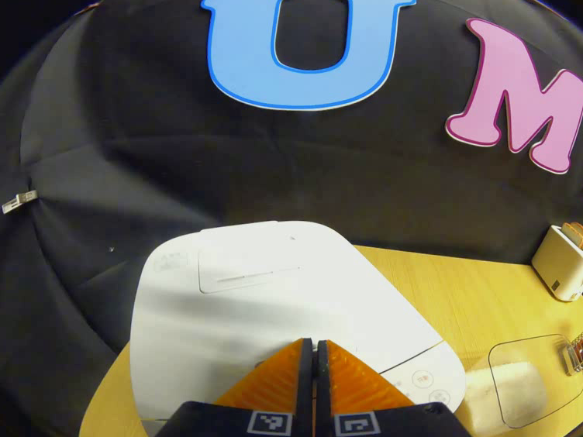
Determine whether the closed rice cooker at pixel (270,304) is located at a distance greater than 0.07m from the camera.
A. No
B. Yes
B. Yes
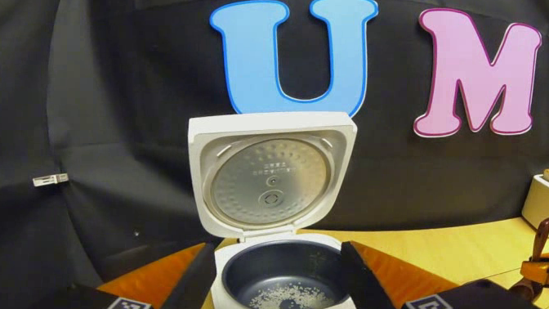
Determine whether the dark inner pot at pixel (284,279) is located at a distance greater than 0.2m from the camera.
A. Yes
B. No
A. Yes
